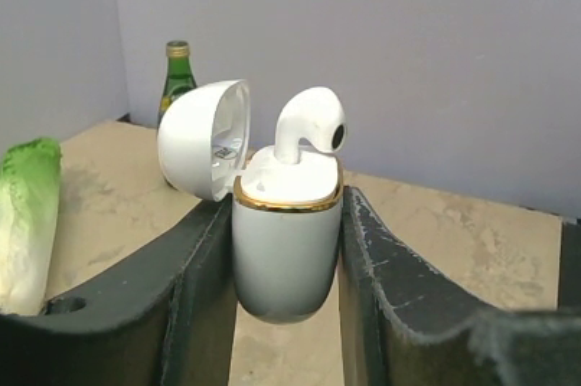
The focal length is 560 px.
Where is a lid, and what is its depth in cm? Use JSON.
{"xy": [203, 131], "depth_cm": 11.1}
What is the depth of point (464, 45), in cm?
70.0
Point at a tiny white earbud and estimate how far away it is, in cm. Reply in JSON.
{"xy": [313, 117], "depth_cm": 13.8}
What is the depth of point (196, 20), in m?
0.849
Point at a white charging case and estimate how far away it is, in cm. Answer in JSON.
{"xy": [284, 236], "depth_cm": 10.6}
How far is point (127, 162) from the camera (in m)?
0.786
